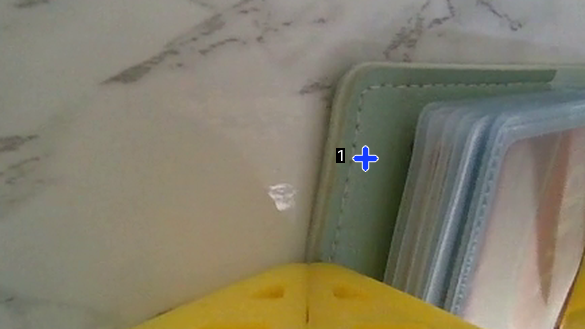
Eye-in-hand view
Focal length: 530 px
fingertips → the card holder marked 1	28mm
